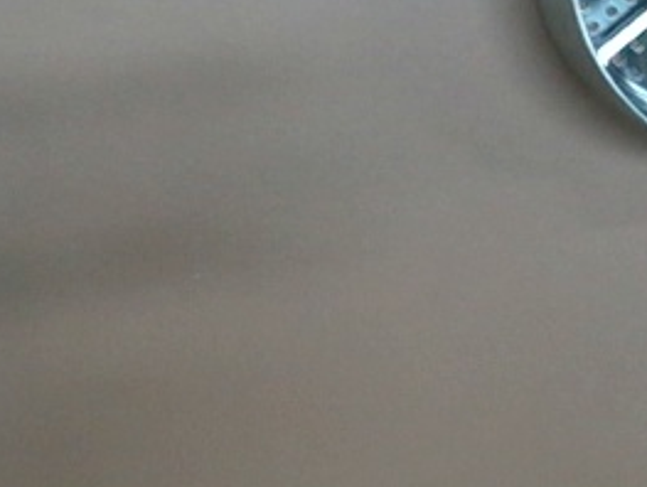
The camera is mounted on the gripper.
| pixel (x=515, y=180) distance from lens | 59.6 cm. |
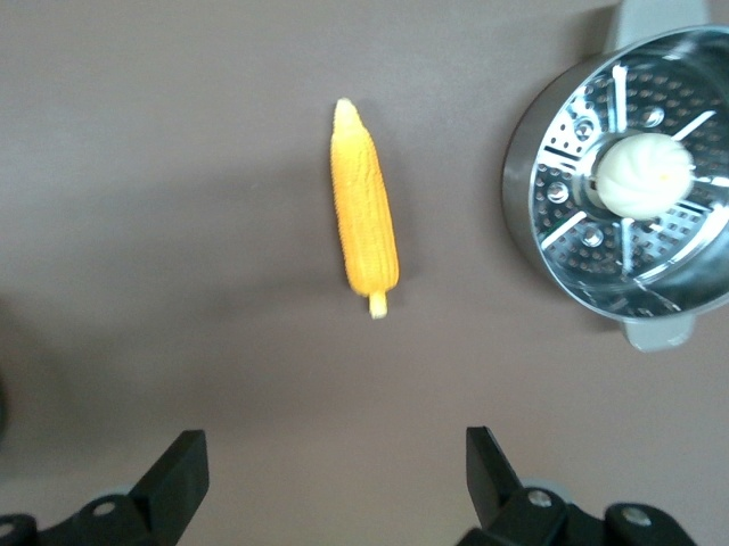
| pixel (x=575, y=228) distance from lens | 43.2 cm. |
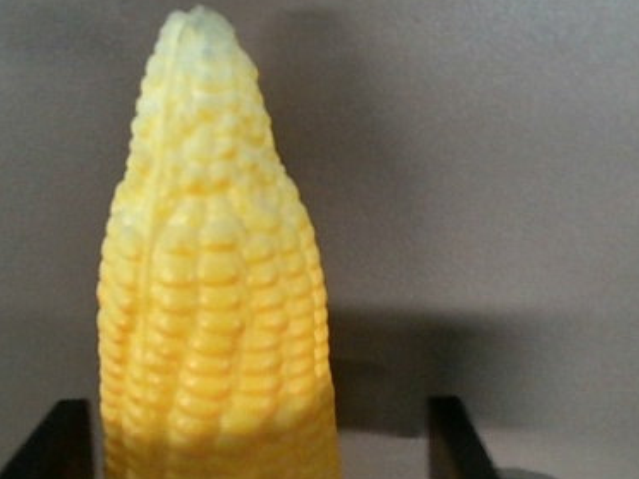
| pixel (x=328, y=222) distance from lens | 14.5 cm. |
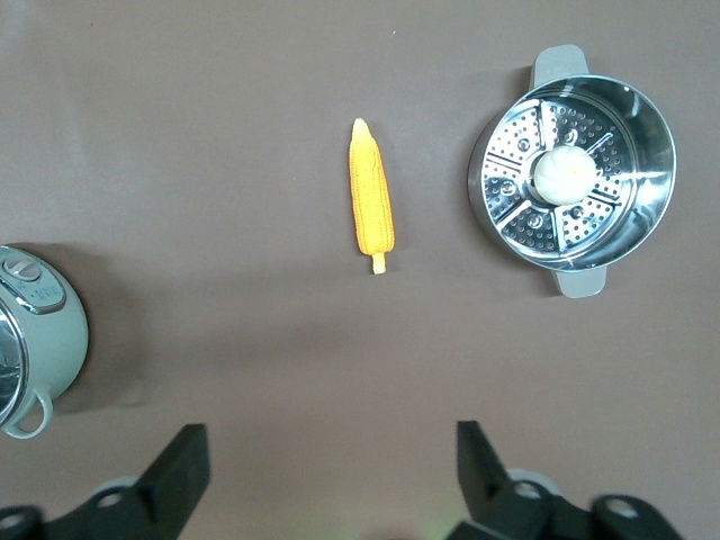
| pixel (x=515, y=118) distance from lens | 57.1 cm. |
